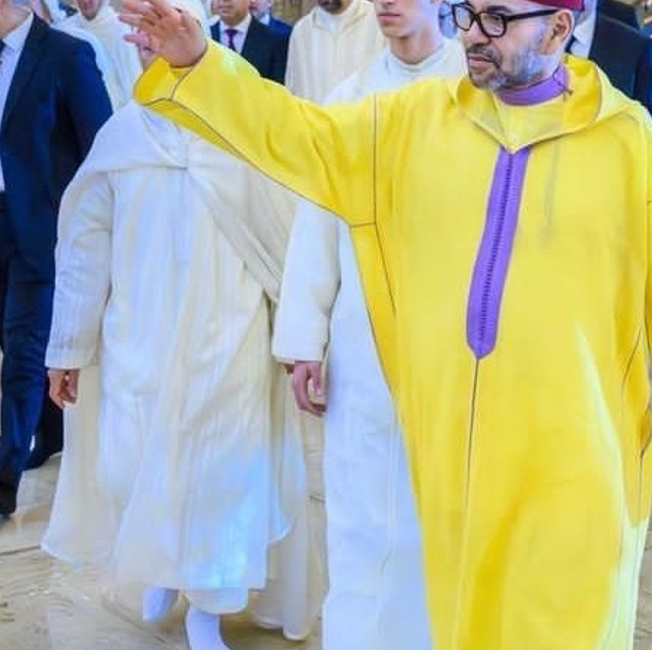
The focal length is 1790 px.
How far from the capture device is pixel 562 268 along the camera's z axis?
256 cm

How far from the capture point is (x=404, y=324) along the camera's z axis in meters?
2.70

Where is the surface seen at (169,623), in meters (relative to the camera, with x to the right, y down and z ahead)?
(-0.36, 0.70, 4.24)

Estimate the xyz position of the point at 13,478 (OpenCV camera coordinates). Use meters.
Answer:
(-0.86, 0.43, 5.08)

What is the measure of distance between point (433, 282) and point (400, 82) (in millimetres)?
973

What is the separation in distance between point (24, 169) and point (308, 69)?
9.21 feet

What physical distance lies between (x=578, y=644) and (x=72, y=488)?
1.96 metres

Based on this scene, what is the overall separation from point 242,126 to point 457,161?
0.31 m

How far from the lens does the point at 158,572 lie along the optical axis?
155 inches

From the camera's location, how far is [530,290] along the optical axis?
2.55 m

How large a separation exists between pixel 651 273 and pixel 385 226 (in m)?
0.41

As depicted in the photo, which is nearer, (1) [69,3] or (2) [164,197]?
(2) [164,197]

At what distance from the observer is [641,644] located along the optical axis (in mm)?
4004

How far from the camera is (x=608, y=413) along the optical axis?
2.62 m

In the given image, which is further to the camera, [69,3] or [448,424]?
[69,3]

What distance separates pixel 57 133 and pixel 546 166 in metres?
2.89

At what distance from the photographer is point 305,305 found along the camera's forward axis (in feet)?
10.7

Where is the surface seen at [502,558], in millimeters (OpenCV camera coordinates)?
(256, 340, 2586)

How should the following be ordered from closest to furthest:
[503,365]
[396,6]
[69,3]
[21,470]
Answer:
[503,365], [396,6], [21,470], [69,3]

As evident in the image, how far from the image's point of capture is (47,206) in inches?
205

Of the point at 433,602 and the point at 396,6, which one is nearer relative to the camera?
the point at 433,602

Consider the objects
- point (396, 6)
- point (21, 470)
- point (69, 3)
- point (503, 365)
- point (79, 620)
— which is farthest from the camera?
point (69, 3)

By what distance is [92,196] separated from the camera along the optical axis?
4.05 m
